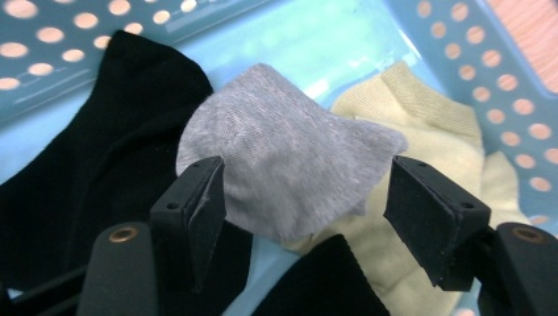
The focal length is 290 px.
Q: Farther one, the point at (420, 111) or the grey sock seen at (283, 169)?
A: the point at (420, 111)
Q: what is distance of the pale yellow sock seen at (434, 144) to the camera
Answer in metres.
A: 0.156 m
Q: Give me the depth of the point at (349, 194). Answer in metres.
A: 0.122 m
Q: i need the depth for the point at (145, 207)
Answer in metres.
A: 0.130 m
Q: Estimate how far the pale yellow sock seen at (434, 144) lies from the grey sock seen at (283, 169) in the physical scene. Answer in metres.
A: 0.094 m
